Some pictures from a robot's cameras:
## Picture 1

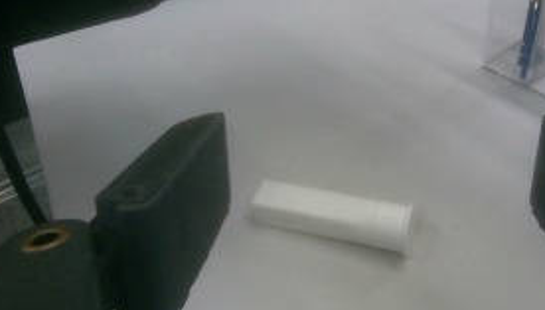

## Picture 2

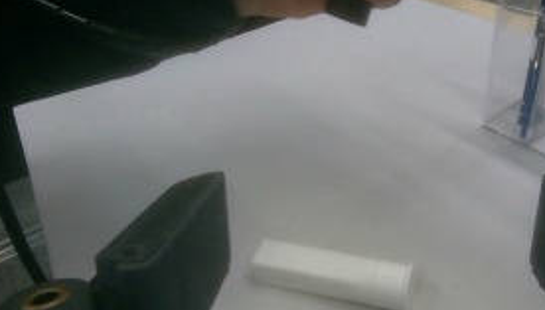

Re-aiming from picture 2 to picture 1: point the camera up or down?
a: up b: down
b
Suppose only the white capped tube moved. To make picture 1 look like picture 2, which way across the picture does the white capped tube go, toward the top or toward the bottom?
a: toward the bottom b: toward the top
a
